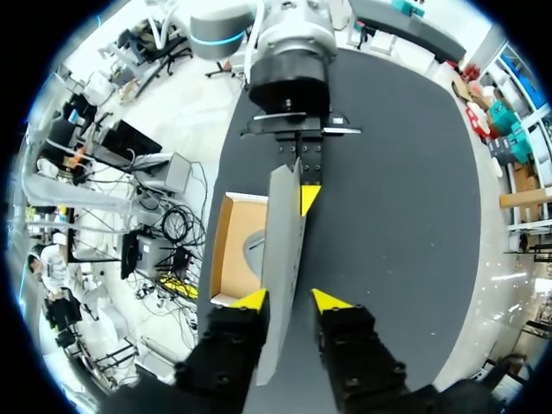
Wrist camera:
Query: Distance between pixel (333, 234) and pixel (253, 145) please
[centimeters] Number only.
Result: 23.9
Query: Which object, pixel (333, 234) or pixel (326, 314), has more distance to the camera?
Result: pixel (333, 234)
Query: what depth is pixel (411, 230) at
[centimeters] Number only.
Result: 30.4
Query: From where the camera sits, does pixel (253, 145) lie nearer than pixel (143, 159)? (yes/no)
Result: yes
Query: Pixel (339, 148) closer than 70 cm to the lens? (yes/no)
Result: yes
Query: Can you tell how far pixel (137, 229) is from the camera? [centimeters] Number only.
Result: 93.8
